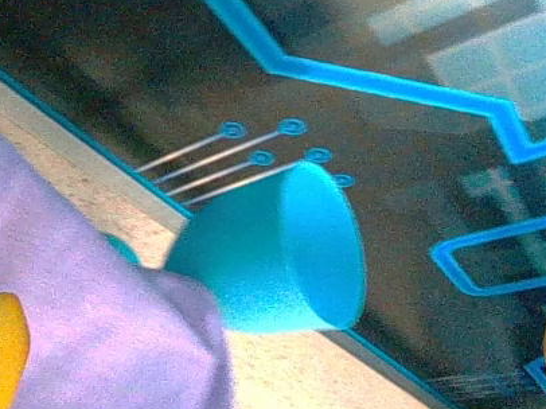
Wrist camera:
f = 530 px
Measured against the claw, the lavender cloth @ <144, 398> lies left.
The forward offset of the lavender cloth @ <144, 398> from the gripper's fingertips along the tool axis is 0.058 metres.
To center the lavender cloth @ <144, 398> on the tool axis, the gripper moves 0.051 metres left and 0.101 metres down.
